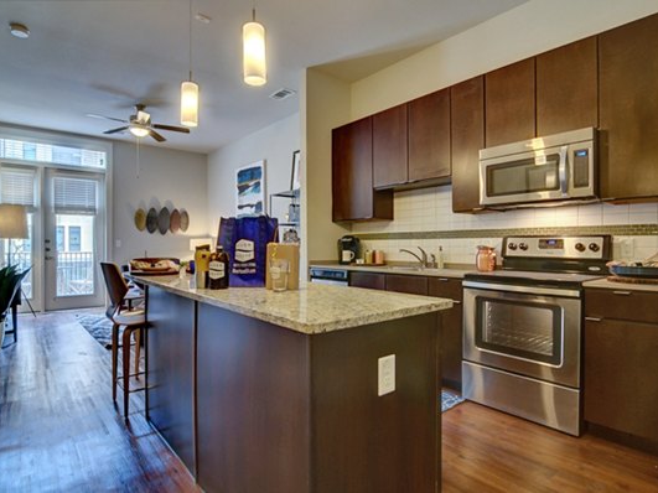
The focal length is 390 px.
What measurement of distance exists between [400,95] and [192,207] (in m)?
5.27

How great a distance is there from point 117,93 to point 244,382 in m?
4.73

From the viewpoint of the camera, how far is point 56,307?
21.7ft

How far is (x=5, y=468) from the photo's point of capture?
6.63ft

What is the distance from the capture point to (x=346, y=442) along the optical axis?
1.19m

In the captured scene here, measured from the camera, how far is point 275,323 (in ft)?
3.93

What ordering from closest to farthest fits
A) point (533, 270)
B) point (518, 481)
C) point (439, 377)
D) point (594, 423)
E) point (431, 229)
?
1. point (439, 377)
2. point (518, 481)
3. point (594, 423)
4. point (533, 270)
5. point (431, 229)

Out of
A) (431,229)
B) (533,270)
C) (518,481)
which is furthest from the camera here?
(431,229)

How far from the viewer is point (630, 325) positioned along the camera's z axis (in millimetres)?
2005

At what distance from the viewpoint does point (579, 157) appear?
7.89 feet

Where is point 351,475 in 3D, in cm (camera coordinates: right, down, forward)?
(7, 71, 121)

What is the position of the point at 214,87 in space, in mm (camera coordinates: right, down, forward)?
(-1344, -1887, 4636)

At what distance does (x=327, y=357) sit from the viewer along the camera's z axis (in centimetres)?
115

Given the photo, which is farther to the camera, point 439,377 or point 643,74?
point 643,74

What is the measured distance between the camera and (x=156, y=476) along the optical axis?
1.94m

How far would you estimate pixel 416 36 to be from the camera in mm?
3478

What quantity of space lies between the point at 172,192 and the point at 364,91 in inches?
187

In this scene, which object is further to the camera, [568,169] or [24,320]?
[24,320]

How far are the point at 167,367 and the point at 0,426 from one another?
127cm

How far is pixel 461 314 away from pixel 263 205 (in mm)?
4210

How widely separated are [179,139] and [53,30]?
351 centimetres

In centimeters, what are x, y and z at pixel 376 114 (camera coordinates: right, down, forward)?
(48, -133, 389)

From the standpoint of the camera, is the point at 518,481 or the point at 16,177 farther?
the point at 16,177
